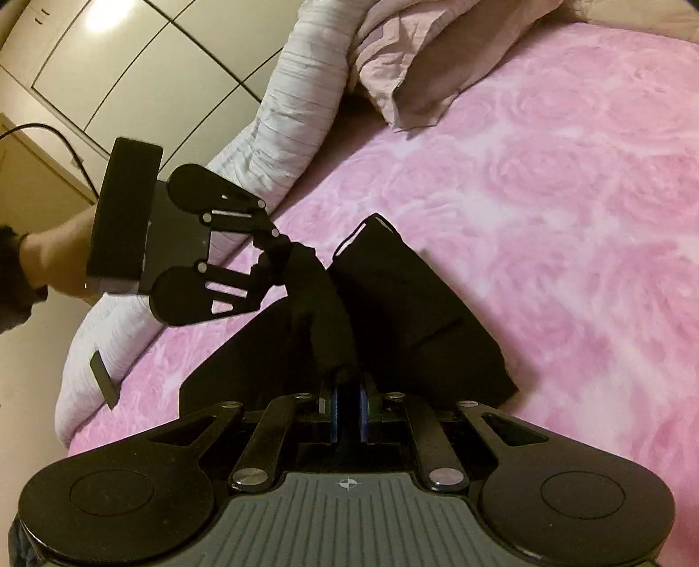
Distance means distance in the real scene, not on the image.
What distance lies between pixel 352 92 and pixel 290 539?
0.585 metres

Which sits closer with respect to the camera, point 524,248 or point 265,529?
point 265,529

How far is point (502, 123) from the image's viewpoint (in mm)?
326

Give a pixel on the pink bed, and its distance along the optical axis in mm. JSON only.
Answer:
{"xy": [572, 192], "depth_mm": 217}

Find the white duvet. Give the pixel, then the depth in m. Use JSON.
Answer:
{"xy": [295, 103], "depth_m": 0.464}

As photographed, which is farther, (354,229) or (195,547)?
(354,229)

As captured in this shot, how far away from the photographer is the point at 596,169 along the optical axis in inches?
8.30

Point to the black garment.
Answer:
[393,313]

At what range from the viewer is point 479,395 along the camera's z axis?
0.152 metres

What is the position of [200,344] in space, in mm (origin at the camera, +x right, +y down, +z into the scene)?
(-234, 95, 477)

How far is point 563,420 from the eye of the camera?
0.469ft

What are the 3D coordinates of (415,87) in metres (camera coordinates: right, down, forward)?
(0.097, -0.287, 0.418)

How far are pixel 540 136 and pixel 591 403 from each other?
0.864 ft

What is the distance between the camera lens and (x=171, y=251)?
0.213 meters

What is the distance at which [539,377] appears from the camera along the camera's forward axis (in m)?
0.166

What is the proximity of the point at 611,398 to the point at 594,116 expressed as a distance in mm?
280

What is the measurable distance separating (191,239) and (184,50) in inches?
68.31

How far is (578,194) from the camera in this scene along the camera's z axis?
21.3cm

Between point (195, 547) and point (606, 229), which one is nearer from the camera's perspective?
point (195, 547)

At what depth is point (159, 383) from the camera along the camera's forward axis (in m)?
0.501
